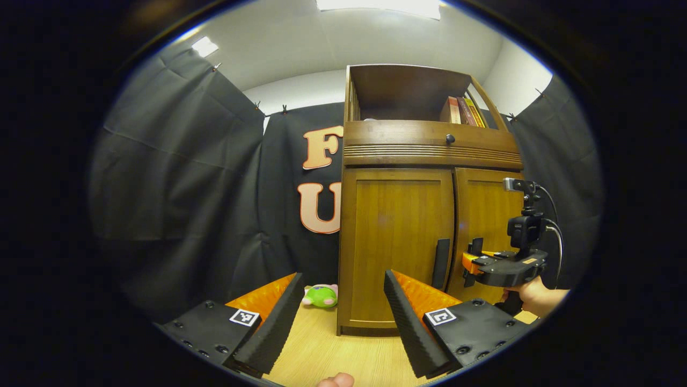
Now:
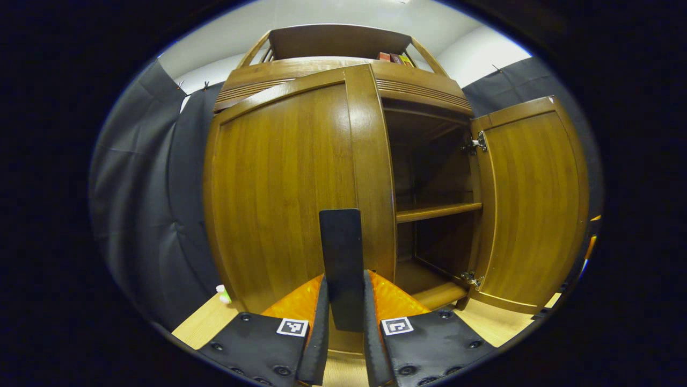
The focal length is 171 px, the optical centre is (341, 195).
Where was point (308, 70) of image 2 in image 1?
[411, 136]
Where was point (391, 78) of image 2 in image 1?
[467, 144]
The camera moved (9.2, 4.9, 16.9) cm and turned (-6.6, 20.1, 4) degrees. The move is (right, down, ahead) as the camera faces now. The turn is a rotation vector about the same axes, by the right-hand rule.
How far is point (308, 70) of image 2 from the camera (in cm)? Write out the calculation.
Same point in image 1: (411, 136)
Lens distortion: too large to triangulate
Depth by eye ≈ 25.0 cm
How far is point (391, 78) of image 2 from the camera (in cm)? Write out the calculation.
Same point in image 1: (467, 144)
Lens distortion: too large to triangulate
Depth by eye ≈ 27.2 cm
